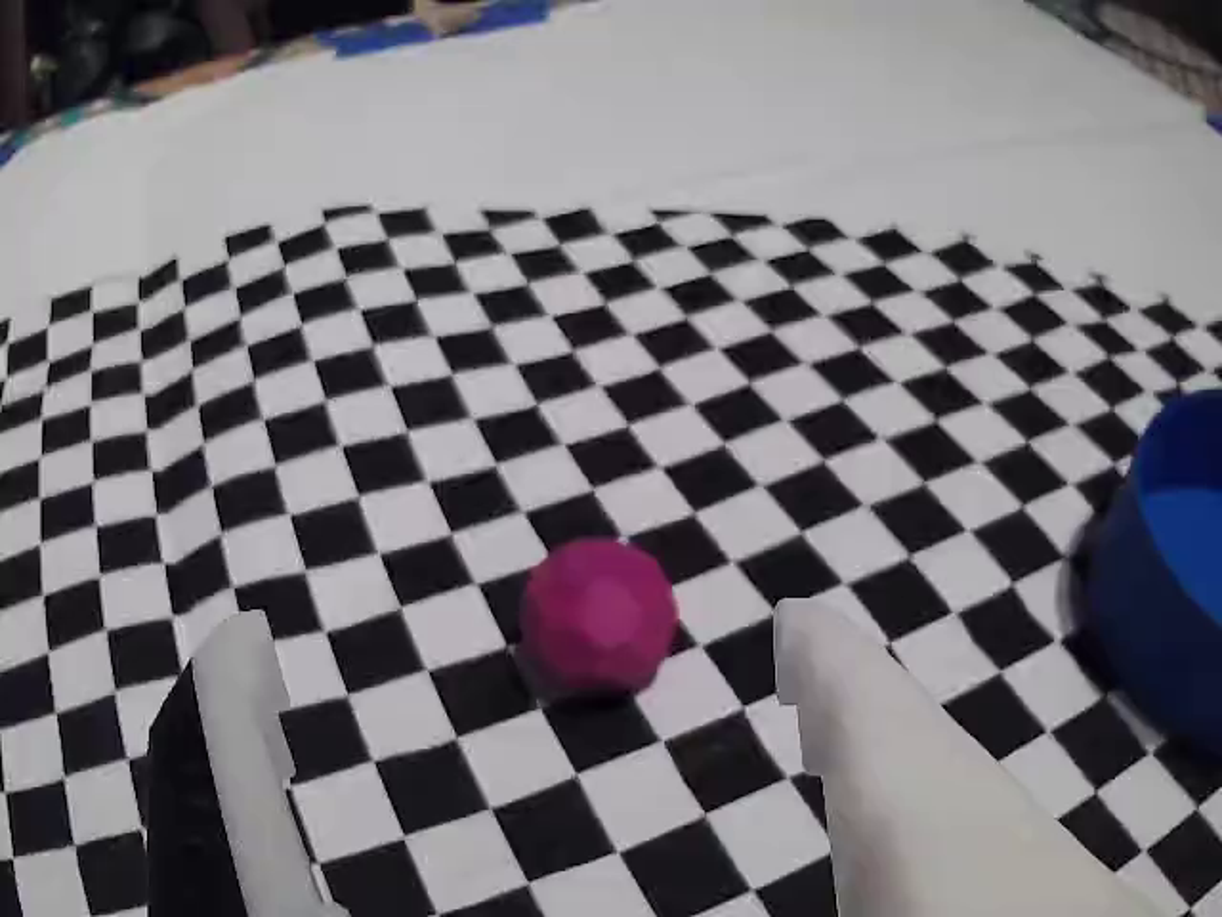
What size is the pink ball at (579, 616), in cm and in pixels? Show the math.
True size ~ 3.3 cm
Edge pixels: (522, 616), (676, 616)
Size in the image = 676 - 522 = 154 px
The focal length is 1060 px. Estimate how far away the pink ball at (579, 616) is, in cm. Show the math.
Depth = focal length * true size / size in the image = 1060 * 3.3 / 154 = 22.7 cm
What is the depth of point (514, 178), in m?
0.407
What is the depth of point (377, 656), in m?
0.233
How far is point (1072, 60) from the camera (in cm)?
58.5
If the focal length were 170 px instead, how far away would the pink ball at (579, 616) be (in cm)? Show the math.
Depth = focal length * true size / size in the image = 170 * 3.3 / 154 = 3.6 cm
